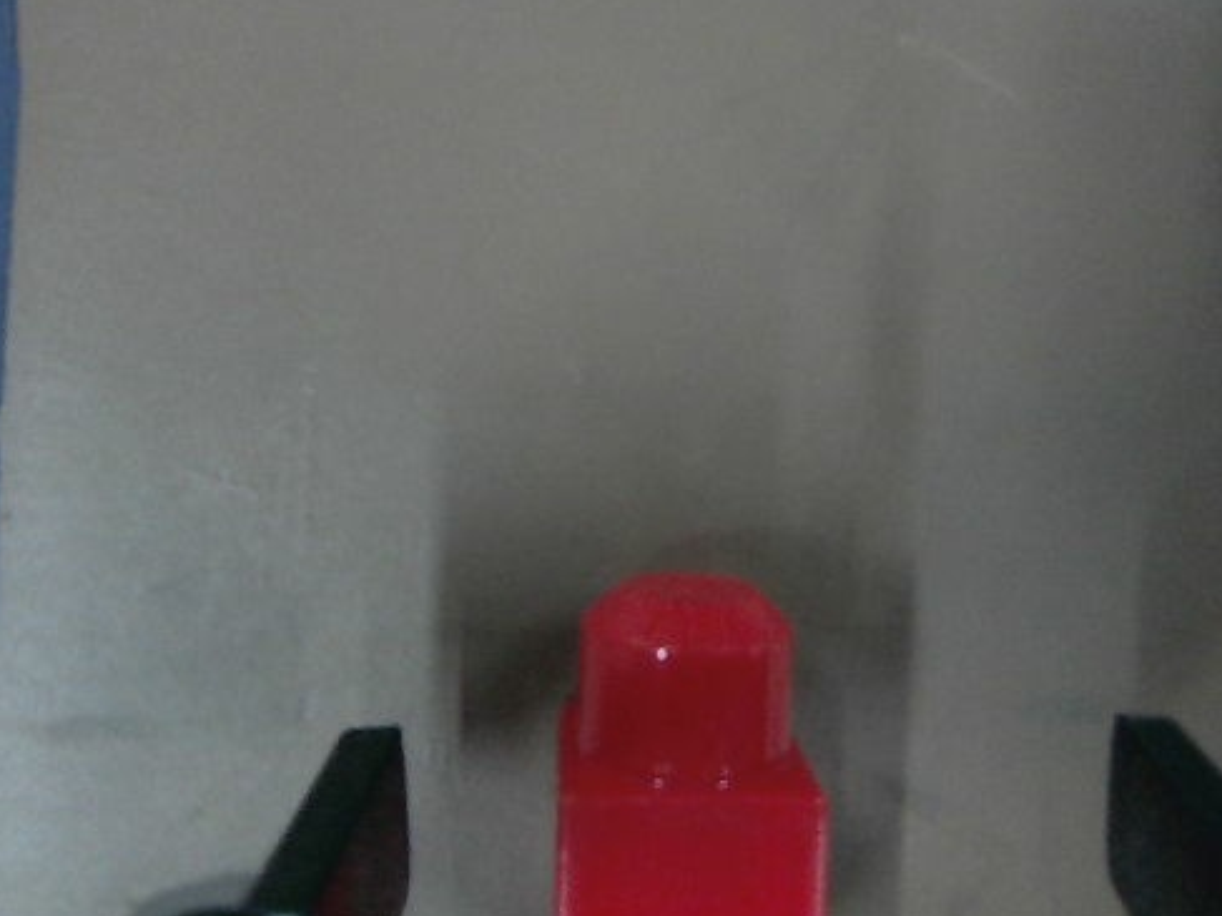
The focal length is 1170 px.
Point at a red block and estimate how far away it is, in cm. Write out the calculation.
Pixel: (691, 794)
Edge pixels: (560, 752), (799, 752)
Apparent size = 799 - 560 = 239 px
Real size ~ 2.9 cm
Depth = focal length * real size / apparent size = 1170 * 2.9 / 239 = 14.2 cm
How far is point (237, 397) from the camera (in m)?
0.156
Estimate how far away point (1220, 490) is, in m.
0.168
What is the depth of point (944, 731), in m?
0.167
